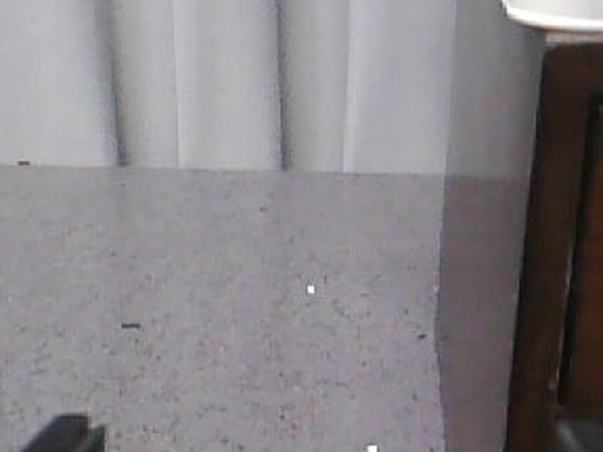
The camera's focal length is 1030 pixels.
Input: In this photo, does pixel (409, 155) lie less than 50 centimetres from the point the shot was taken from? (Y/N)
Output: N
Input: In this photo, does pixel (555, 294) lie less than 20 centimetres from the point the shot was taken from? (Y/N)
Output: N
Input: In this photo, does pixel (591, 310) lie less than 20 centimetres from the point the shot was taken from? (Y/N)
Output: N
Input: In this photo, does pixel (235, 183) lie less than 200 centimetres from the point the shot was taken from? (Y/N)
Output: Y
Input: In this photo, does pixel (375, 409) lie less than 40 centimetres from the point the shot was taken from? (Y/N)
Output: N
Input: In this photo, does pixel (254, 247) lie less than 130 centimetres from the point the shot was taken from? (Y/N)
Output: Y
